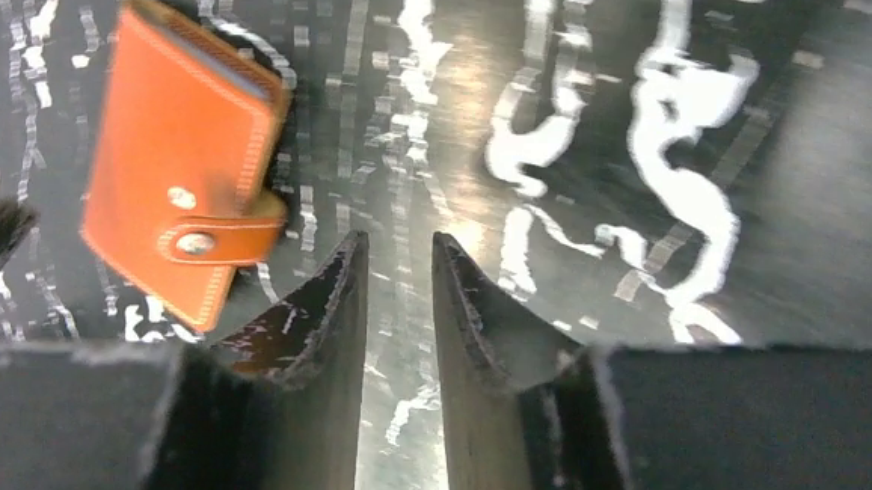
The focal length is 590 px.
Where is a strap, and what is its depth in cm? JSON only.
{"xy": [196, 241], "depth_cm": 19.2}
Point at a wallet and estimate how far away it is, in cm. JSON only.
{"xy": [180, 211], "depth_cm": 21.0}
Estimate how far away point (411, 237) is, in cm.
19.4
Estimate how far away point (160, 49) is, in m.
0.194
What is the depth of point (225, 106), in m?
0.187
